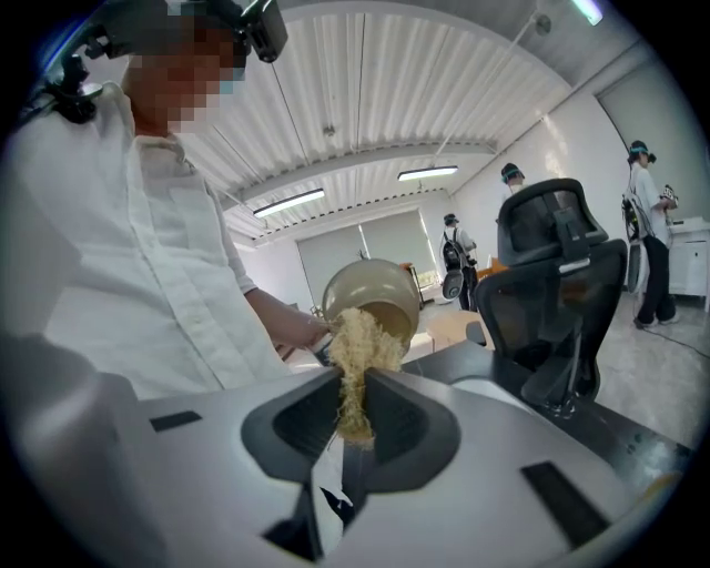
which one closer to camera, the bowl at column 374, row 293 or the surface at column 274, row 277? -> The bowl at column 374, row 293
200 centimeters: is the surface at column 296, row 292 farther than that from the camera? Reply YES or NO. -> YES
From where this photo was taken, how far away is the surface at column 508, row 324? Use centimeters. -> Roughly 38.1 centimeters
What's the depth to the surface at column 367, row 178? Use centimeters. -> Roughly 272.1 centimeters
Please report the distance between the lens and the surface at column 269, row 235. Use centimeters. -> Roughly 370.0 centimeters
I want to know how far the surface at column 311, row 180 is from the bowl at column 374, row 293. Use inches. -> Roughly 99.8 inches
